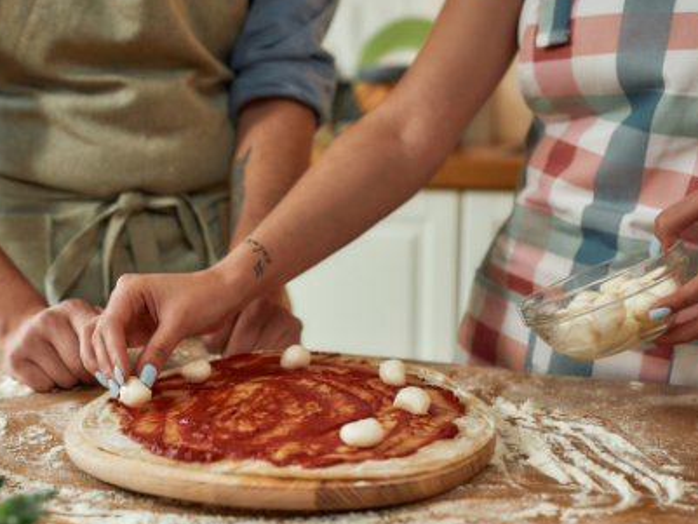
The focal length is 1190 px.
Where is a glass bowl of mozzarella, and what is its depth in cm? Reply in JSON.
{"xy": [606, 303], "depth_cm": 81.0}
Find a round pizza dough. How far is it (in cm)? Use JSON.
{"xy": [420, 462], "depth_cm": 75.9}
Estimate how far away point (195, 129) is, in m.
1.189
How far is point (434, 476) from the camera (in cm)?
74.9
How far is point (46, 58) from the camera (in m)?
1.123
